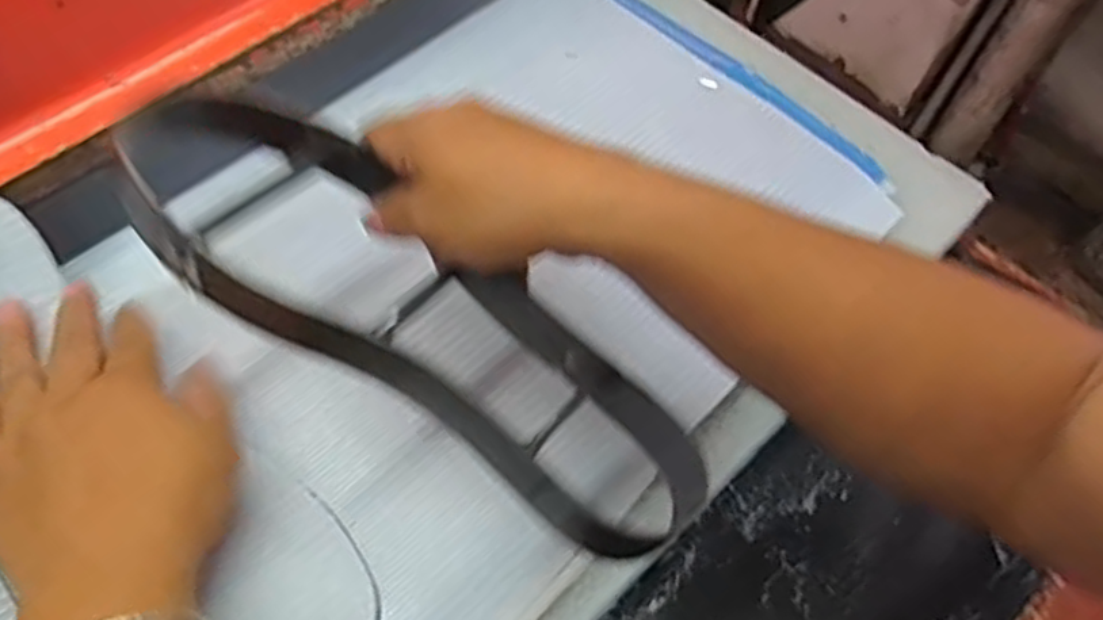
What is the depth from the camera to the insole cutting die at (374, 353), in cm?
38.7
